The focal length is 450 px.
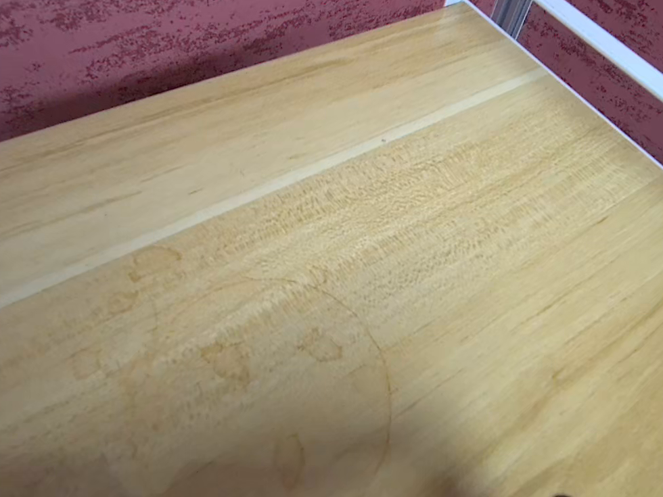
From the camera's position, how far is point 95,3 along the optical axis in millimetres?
324

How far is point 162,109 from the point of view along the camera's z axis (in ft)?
0.557

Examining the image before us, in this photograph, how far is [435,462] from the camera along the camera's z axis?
0.368 ft

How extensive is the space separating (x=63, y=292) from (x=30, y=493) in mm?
48

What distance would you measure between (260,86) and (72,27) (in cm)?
22.6

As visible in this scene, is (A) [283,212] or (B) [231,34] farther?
(B) [231,34]

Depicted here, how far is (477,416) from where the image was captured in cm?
11.9

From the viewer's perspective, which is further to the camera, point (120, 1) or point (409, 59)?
point (120, 1)

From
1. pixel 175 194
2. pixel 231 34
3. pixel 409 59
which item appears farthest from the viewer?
pixel 231 34

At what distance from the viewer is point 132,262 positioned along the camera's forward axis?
135 millimetres

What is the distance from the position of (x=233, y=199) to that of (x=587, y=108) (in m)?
0.155

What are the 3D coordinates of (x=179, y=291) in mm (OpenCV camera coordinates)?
(-43, 12, 131)

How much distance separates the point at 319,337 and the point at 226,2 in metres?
0.340

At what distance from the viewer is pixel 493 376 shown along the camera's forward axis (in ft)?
0.414

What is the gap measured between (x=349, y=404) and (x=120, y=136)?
0.381 feet

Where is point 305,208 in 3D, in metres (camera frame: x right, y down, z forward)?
(-0.008, -0.012, 0.152)

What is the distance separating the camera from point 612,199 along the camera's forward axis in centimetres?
16.8

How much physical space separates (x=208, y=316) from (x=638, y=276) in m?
0.139

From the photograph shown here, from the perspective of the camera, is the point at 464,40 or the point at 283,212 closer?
the point at 283,212

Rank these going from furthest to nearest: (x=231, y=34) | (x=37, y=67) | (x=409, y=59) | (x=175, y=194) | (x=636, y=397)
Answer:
1. (x=231, y=34)
2. (x=37, y=67)
3. (x=409, y=59)
4. (x=175, y=194)
5. (x=636, y=397)

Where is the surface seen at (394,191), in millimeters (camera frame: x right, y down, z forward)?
(22, -18, 160)

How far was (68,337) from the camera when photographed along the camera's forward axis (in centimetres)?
12.1

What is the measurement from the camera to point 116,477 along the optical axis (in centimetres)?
10.4
